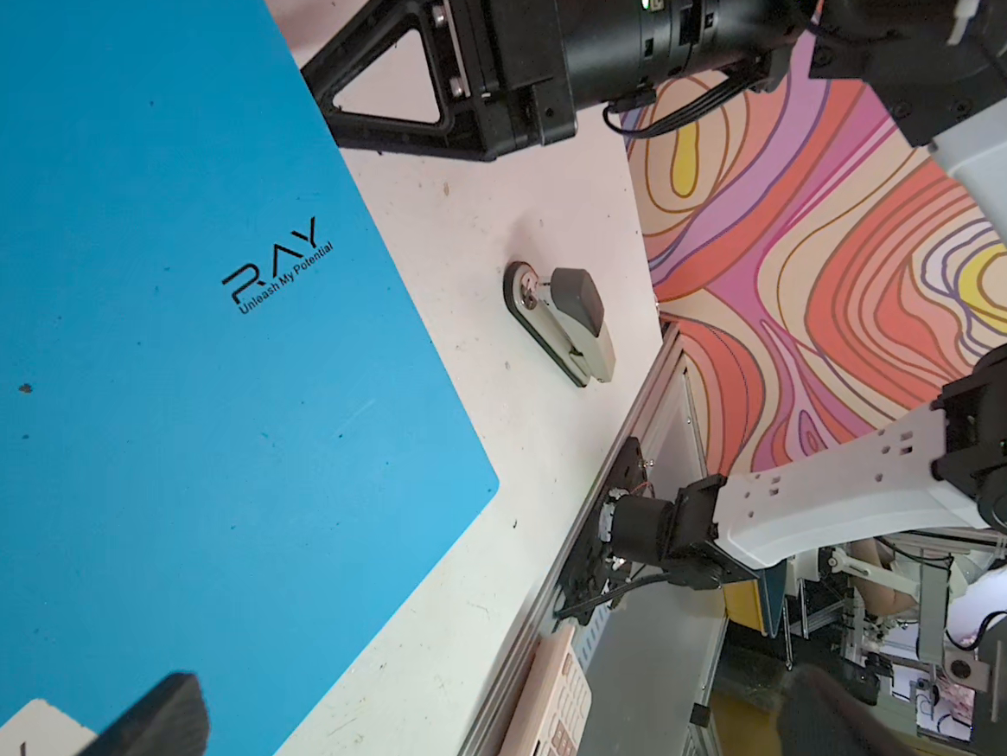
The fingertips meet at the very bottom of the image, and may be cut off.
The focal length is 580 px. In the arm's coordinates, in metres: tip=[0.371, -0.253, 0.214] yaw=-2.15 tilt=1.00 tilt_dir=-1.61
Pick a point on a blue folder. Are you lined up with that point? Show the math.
Blue folder: pixel (9, 321)
Going straight down, the gripper lands at: (132, 571)
Offset right in the image ≈ -0.027 m
Offset up in the image ≈ 0.065 m
Image right, in the arm's axes = (cos(yaw), sin(yaw)) = (cos(-2.15), sin(-2.15)) = (-0.547, -0.837)
Image up, in the arm's axes = (-sin(yaw), cos(yaw)) = (0.837, -0.547)
Move = offset right × image right + offset up × image up = -0.027 × (-0.547, -0.837) + 0.065 × (0.837, -0.547) = (0.069, -0.013) m
Target = tip + move = (0.371, -0.253) + (0.069, -0.013) = (0.440, -0.266) m
Distance to move = √(0.069² + (-0.013)²) = 0.070 m
Lined up (within 0.02 m)? 0.070 ≥ 0.02, so no
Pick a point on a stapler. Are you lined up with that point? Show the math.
Stapler: pixel (573, 321)
Going straight down, the gripper lands at: (132, 571)
Offset right in the image ≈ 0.348 m
Offset up in the image ≈ 0.093 m
Image right, in the arm's axes = (cos(yaw), sin(yaw)) = (cos(-2.15), sin(-2.15)) = (-0.547, -0.837)
Image up, in the arm's axes = (-sin(yaw), cos(yaw)) = (0.837, -0.547)
Move = offset right × image right + offset up × image up = 0.348 × (-0.547, -0.837) + 0.093 × (0.837, -0.547) = (-0.113, -0.342) m
Target = tip + move = (0.371, -0.253) + (-0.113, -0.342) = (0.258, -0.595) m
Distance to move = √((-0.113)² + (-0.342)²) = 0.360 m
Lined up (within 0.02 m)? 0.360 ≥ 0.02, so no
